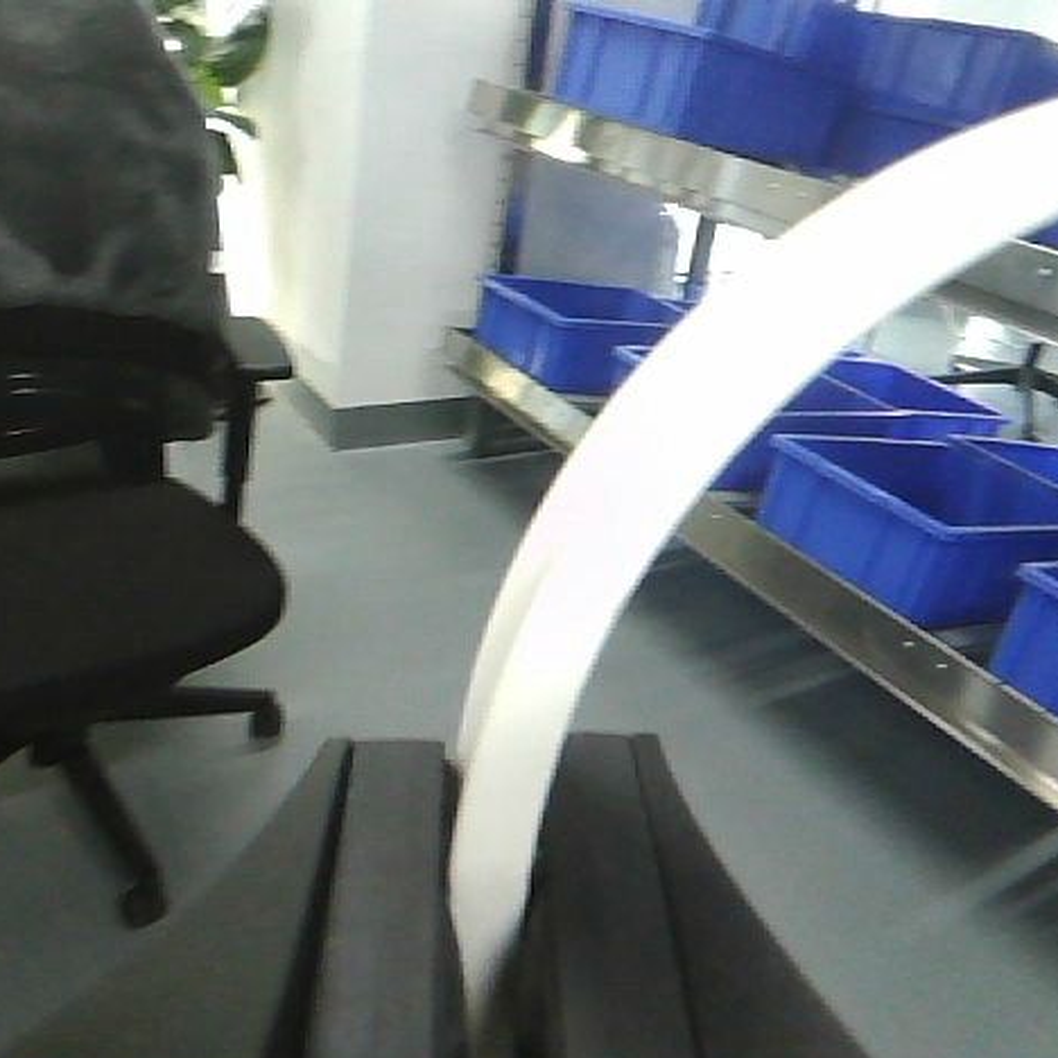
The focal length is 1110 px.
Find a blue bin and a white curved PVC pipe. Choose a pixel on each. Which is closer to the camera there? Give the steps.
Blue bin: pixel (930, 525), depth ≈ 142.9 cm
White curved PVC pipe: pixel (1009, 175), depth ≈ 8.0 cm
Comparison: 8.0 < 142.9
Answer: white curved PVC pipe
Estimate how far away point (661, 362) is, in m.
0.087
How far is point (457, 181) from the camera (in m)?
2.579
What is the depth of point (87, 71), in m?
1.245
